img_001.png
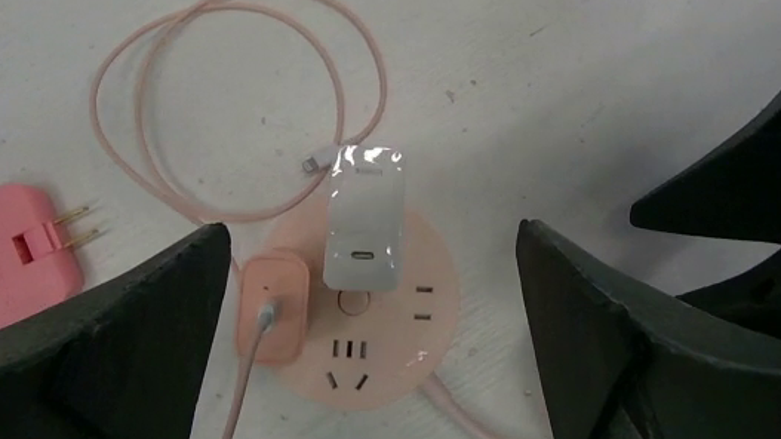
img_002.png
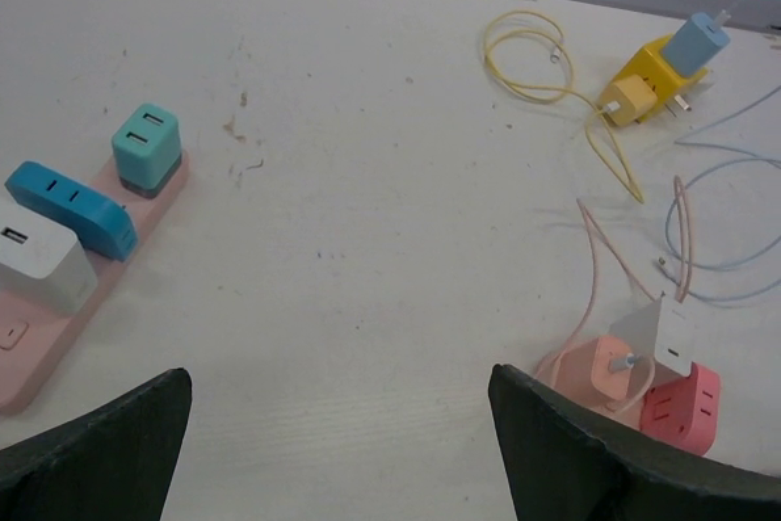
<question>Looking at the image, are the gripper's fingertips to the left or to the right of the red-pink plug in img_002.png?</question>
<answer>Left</answer>
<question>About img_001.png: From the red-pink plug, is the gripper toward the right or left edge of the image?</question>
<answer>Right</answer>
